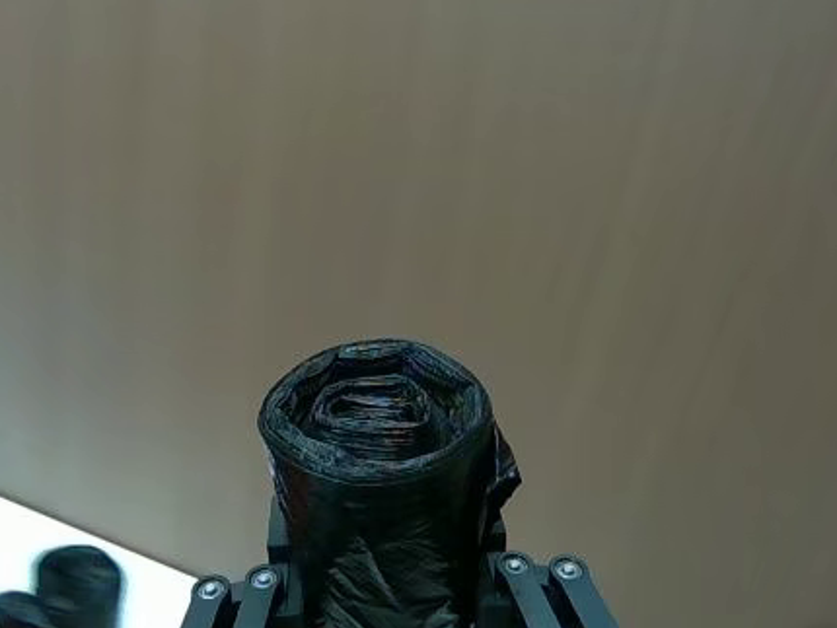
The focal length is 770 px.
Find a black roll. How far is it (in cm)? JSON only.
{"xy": [394, 467], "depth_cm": 12.2}
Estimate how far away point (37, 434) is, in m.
0.576
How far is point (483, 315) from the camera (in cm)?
43.3
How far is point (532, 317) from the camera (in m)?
0.423
